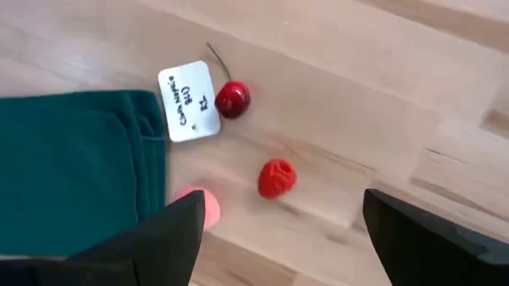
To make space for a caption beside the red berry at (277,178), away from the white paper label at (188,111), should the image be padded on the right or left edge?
Right
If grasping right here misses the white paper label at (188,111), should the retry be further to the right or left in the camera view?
Left
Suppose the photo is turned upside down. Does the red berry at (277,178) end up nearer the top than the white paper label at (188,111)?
Yes
